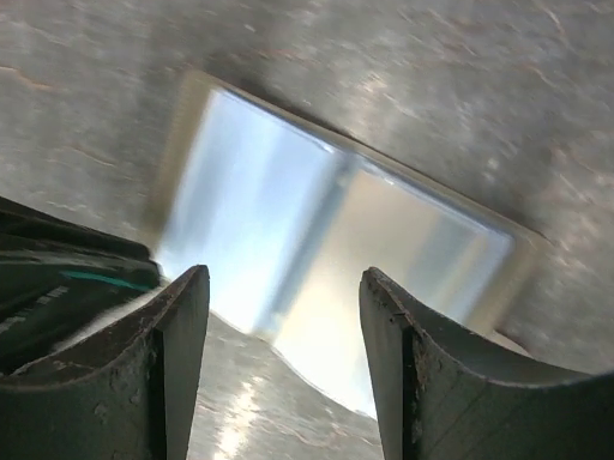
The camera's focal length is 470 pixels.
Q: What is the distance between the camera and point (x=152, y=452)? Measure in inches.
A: about 3.5 in
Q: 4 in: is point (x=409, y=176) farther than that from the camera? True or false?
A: true
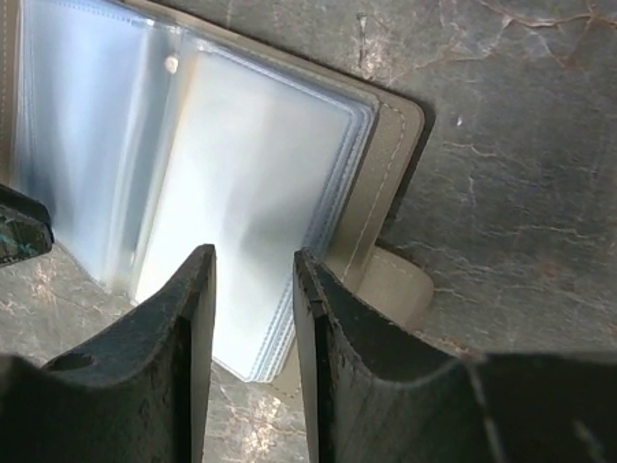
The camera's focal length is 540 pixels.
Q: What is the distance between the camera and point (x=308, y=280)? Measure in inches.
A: about 4.7 in
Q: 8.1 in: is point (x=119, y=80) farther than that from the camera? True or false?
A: false
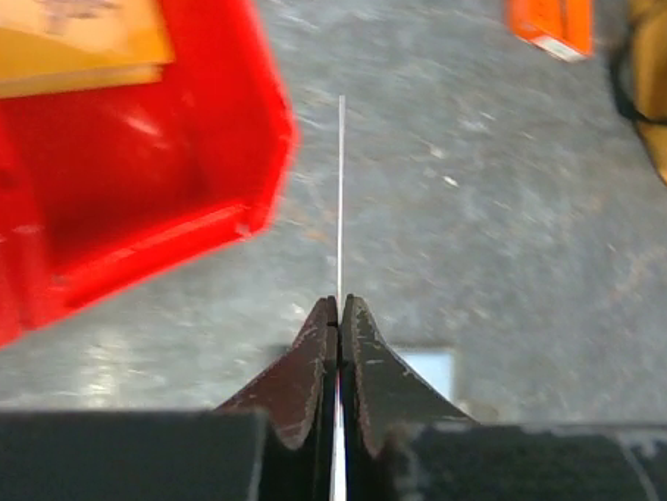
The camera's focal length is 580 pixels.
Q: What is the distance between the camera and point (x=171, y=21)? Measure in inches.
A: about 10.7 in
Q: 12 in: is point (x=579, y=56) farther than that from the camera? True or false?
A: true
